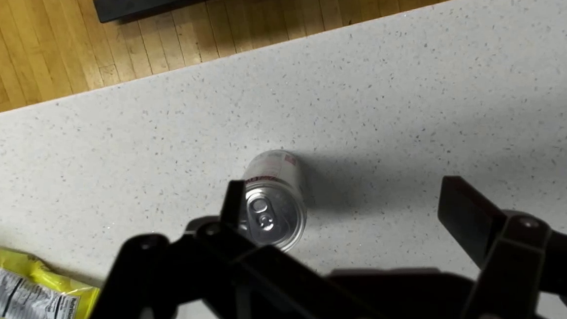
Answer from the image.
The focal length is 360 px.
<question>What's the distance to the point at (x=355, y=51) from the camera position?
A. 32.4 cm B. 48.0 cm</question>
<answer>A</answer>
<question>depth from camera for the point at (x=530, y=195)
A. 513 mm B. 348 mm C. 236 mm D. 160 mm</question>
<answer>B</answer>
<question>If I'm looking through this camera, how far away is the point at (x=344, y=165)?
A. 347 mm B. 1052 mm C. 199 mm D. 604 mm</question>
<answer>A</answer>
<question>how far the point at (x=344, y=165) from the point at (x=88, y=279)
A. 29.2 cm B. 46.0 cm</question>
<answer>A</answer>
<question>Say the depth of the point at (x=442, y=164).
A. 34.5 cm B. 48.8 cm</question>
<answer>A</answer>
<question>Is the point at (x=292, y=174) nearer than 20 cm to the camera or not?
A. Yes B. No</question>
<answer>B</answer>
